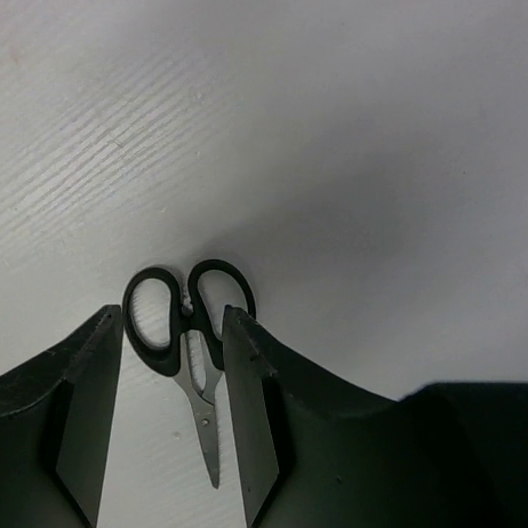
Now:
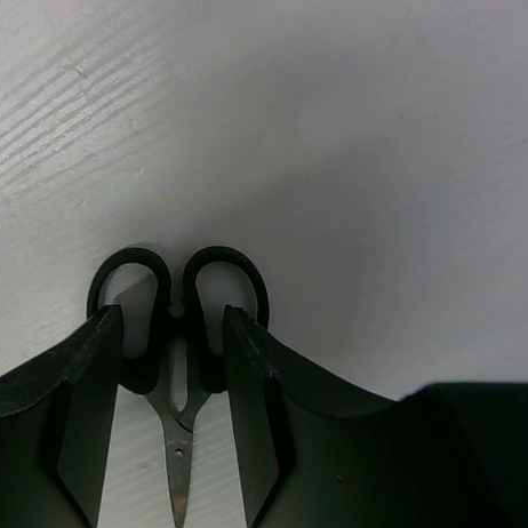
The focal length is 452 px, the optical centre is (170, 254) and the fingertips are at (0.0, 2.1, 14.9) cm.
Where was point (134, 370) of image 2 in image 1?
[162, 357]
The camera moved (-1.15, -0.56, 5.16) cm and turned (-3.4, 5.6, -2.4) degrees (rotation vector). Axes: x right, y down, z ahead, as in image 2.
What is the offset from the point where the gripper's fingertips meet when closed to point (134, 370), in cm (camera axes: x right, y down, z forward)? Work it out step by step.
Same point in image 1: (162, 357)
Lens distortion: small
With the camera's turn undone = (162, 357) rotated by (3.4, -5.6, 2.4) degrees = (114, 328)
Disparity in y = 328 − 370 = -42 px
Pixels from centre = 328 − 254 = 74 px
Depth = (focal length × move down − pixels from centre × move ahead) ÷ disparity = (452 × (-0.56) − 74 × 5.16) ÷ (-42) = (-253.12 − 381.84) ÷ (-42) = -634.96 ÷ (-42) = 15.1 cm
Right of the camera = (x − centre x) × depth ÷ focal length = (134 − 170) × 15.1 ÷ 452 = -1.2 cm
Down from the camera = (y − centre y) × depth ÷ focal length = (370 − 254) × 15.1 ÷ 452 = 3.9 cm
Offset = (right, down, depth) − fingertips = (-1.2, 3.9, 15.1) − (0.0, 2.1, 14.9) = (-1.2, 1.8, 0.2) cm
Between the fingers? maybe
